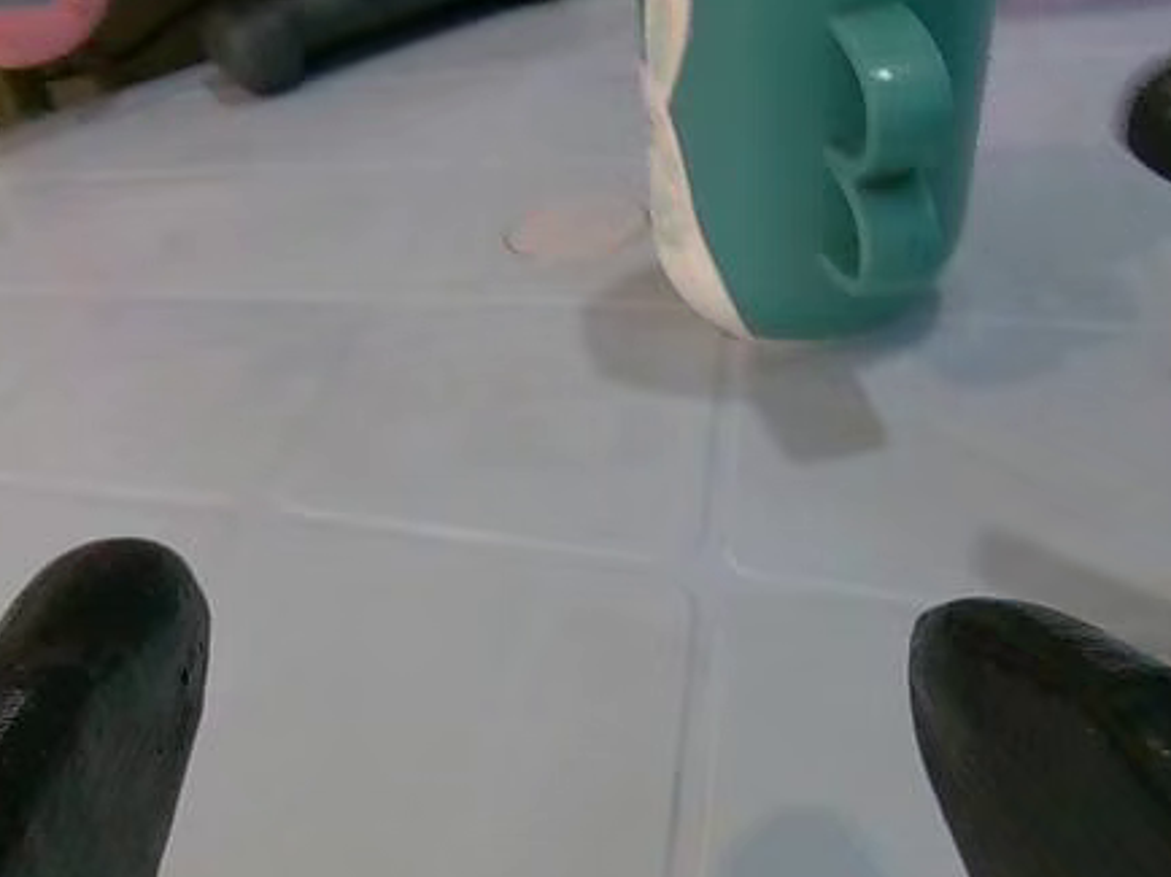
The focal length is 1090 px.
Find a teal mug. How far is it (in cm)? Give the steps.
Location: (816, 36)
Edges: (651, 124), (978, 124)
Span in the image = 978 - 651 = 327 px
Actual span: about 7.1 cm
Depth = focal length * actual span / span in the image = 1090 * 7.1 / 327 = 23.7 cm
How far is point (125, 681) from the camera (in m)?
0.079
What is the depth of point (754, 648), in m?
0.199
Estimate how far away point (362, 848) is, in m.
0.179
